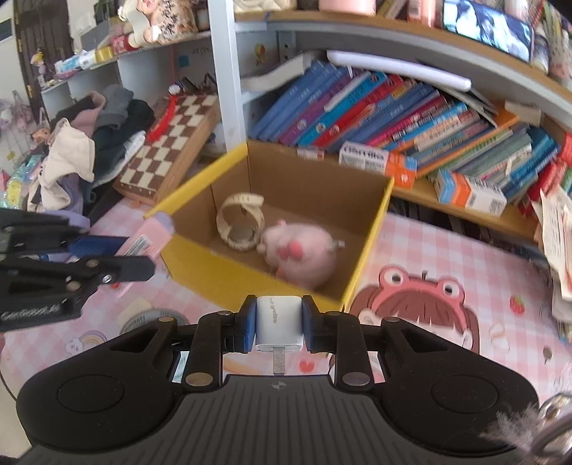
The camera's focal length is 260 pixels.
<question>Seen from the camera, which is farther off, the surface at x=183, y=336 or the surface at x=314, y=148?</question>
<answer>Farther: the surface at x=314, y=148</answer>
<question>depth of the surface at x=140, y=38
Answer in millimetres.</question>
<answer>I'd estimate 350 mm.</answer>
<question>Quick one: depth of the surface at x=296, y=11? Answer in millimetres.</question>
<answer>Depth: 303 mm.</answer>
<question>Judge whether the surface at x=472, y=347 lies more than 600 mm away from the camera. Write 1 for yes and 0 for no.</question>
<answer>0</answer>
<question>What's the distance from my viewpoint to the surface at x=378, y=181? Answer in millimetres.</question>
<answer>Its depth is about 336 mm.</answer>
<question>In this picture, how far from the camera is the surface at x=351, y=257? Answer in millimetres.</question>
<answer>Around 384 mm.</answer>
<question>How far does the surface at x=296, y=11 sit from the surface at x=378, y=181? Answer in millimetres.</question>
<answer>About 295 mm.</answer>
